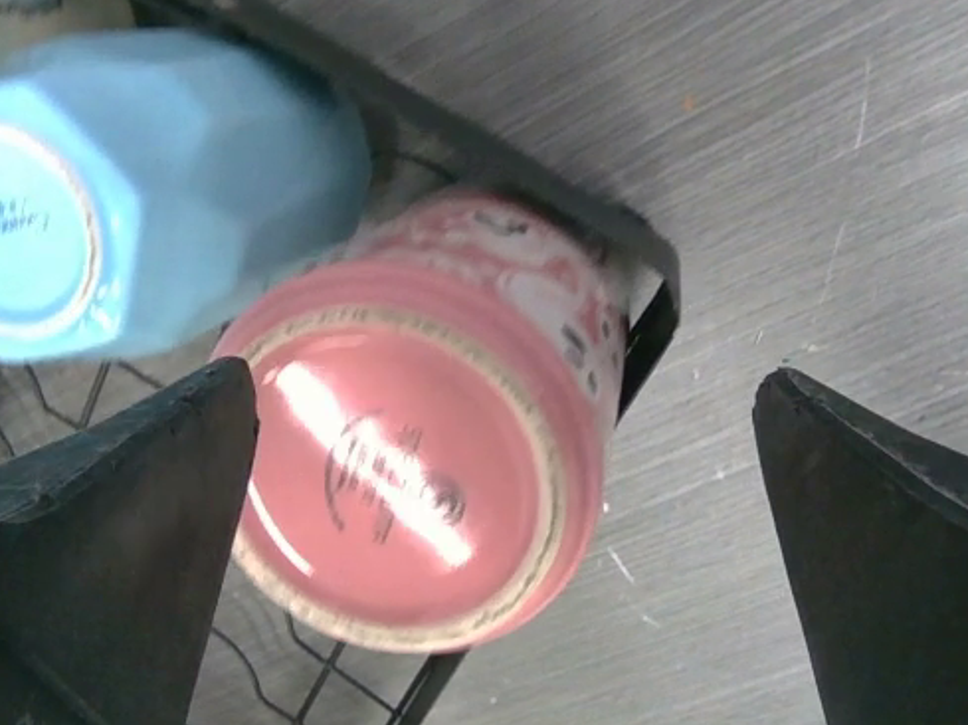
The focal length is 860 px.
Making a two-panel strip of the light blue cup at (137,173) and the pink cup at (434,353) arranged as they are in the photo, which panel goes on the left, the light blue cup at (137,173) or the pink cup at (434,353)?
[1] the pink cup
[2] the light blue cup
2
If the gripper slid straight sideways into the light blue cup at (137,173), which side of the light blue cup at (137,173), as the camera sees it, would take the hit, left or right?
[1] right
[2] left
1
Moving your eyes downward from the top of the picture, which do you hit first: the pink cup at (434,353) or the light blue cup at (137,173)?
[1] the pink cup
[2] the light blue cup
2
